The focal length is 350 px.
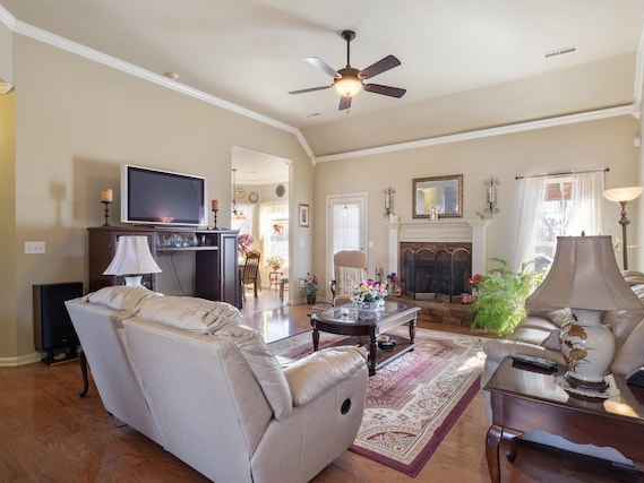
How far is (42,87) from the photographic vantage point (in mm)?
3812

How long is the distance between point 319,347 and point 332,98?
12.4ft

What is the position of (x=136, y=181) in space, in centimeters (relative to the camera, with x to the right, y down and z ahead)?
(-227, -74, 437)

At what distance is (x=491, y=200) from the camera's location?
5611mm

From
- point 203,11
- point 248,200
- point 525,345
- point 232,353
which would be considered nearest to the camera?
point 232,353

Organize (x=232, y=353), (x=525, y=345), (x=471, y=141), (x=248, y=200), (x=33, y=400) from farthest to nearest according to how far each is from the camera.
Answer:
(x=248, y=200) > (x=471, y=141) > (x=33, y=400) > (x=525, y=345) > (x=232, y=353)

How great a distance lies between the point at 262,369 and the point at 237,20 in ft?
11.5

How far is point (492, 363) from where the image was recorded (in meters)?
2.29

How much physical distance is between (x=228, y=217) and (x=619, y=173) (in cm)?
566

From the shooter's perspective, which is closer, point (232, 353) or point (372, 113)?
point (232, 353)

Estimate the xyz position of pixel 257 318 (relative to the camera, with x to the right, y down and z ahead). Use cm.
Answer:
(-105, 126, 582)

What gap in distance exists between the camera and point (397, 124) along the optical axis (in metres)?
6.18

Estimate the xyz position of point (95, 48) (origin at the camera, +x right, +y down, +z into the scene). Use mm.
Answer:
(-2601, -2225, 4100)

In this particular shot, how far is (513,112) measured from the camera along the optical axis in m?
5.27

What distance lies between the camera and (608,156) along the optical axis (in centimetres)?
481

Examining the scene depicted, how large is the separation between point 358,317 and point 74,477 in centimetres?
242

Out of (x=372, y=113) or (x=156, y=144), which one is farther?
(x=372, y=113)

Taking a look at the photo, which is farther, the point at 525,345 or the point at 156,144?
the point at 156,144

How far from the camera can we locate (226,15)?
136 inches

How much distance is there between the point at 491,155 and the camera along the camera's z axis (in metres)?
5.68

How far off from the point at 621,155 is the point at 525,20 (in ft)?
8.47

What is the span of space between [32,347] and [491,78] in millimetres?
6355

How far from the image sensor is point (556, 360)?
2199 mm
